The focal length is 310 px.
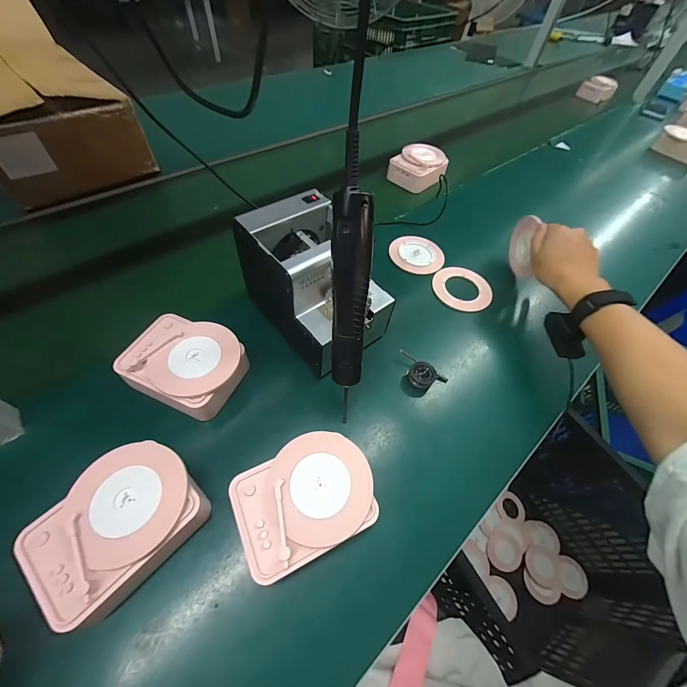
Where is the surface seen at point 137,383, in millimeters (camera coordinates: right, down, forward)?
(-236, 45, 357)

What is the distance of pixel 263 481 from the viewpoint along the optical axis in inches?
12.16

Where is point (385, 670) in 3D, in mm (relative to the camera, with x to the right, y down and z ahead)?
(47, 370, 353)

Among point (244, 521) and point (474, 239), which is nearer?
point (244, 521)

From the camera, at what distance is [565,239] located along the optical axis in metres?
0.445

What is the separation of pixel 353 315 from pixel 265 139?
3.689 feet

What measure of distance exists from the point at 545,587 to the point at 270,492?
981mm

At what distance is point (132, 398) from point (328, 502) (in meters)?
0.386

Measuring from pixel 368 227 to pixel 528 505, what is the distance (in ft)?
3.635

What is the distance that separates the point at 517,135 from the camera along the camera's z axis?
1.144 meters

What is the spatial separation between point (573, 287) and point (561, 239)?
3.35 inches

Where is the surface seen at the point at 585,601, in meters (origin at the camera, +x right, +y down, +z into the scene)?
(0.666, 0.710, 0.858)

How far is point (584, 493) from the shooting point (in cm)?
86.7

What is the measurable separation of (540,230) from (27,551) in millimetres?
700

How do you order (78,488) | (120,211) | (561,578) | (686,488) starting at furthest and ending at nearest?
(561,578)
(120,211)
(78,488)
(686,488)

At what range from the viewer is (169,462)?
303 mm

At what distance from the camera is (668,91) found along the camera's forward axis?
1.115 m

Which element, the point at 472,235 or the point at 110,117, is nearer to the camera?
the point at 110,117

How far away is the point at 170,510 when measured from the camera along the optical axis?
0.925 ft

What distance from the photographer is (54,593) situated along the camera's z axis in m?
0.248

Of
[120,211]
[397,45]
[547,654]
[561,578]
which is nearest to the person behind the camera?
[120,211]

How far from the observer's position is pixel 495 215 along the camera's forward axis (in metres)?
1.051
